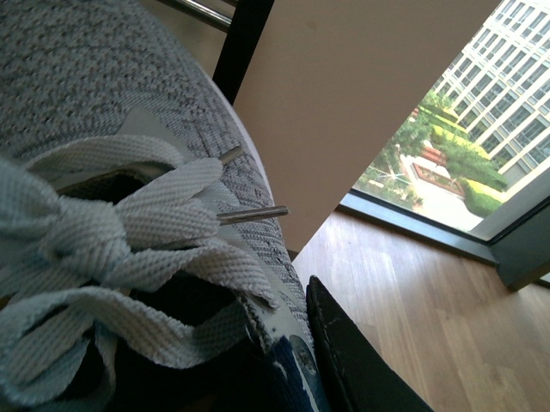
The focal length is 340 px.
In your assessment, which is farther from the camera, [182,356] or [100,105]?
[100,105]

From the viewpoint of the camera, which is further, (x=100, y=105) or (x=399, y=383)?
(x=100, y=105)

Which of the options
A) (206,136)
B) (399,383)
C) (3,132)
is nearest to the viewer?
(399,383)

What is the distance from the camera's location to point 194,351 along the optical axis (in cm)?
7.2

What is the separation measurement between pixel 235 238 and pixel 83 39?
7.7 centimetres

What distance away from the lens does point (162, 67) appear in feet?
0.37

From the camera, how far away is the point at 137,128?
0.314ft

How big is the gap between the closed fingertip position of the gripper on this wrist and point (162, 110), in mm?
68

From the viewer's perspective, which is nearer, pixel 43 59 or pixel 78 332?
pixel 78 332

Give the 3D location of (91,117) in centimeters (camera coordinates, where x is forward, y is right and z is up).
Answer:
(9.2, -5.0, 2.5)

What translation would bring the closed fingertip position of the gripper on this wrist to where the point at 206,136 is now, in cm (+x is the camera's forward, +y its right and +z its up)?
(0.7, -2.9, 4.6)

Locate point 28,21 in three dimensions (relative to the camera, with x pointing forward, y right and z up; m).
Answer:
(0.096, -0.070, 0.053)

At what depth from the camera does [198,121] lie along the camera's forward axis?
11.0cm

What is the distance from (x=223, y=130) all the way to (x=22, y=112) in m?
0.05

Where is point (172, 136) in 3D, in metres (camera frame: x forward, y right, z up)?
(0.100, -0.030, 0.021)

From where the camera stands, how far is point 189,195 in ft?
0.26

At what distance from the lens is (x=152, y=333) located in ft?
0.23

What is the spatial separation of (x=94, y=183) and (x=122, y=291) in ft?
0.09

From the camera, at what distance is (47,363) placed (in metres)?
0.07

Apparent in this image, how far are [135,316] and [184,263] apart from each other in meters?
0.01

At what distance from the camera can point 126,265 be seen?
0.07m

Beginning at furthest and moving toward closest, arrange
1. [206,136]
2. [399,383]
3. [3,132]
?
1. [206,136]
2. [3,132]
3. [399,383]

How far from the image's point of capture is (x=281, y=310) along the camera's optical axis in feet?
0.25

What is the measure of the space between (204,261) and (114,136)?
0.04 metres
